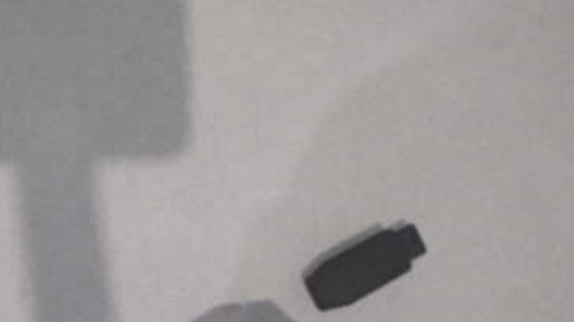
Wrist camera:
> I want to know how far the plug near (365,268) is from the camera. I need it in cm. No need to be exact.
About 13 cm from the camera.
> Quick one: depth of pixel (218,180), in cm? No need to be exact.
13 cm, roughly.
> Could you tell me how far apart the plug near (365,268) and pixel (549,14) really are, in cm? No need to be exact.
It comes to 10 cm.
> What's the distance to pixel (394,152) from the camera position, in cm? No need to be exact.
Its depth is about 15 cm.
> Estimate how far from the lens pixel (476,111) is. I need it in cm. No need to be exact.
Maybe 16 cm.
